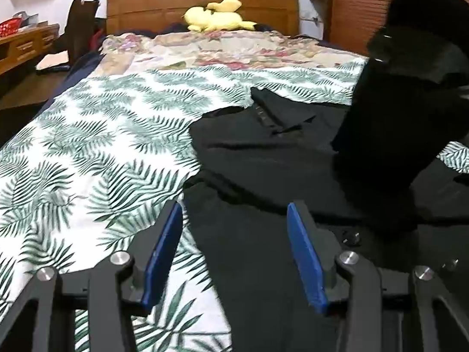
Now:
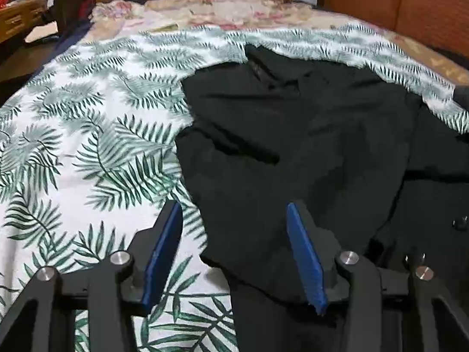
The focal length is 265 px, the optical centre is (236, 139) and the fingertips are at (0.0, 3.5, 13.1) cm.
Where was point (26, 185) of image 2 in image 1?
[40, 223]
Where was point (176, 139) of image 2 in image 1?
[183, 187]
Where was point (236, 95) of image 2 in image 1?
[239, 144]
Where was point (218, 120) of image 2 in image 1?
[222, 170]
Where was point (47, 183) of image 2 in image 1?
[60, 223]
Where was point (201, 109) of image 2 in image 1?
[206, 158]
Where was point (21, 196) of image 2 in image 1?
[35, 234]
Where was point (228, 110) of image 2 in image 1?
[231, 160]
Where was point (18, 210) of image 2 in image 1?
[33, 247]
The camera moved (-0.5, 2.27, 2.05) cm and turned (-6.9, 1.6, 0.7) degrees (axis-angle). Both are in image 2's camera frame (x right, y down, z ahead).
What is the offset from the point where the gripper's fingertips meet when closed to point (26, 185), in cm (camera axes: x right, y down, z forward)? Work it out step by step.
Same point in image 1: (40, 223)
Lens distortion: too large to triangulate
Estimated depth ≈ 22.4 cm
Right of the camera ≈ -23.7 cm
Down from the camera ≈ 5.2 cm
Offset = (right, down, depth) - fingertips = (-23.7, 5.2, 22.4) - (0.0, 3.5, 13.1) = (-23.7, 1.7, 9.3) cm
Between the fingers? no
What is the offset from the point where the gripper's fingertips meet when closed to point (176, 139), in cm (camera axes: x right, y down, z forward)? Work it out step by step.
Same point in image 1: (183, 187)
Lens distortion: too large to triangulate
Estimated depth ≈ 29.8 cm
Right of the camera ≈ -6.9 cm
Down from the camera ≈ 0.0 cm
Offset = (right, down, depth) - fingertips = (-6.9, 0.0, 29.8) - (0.0, 3.5, 13.1) = (-6.9, -3.5, 16.7) cm
Between the fingers? no
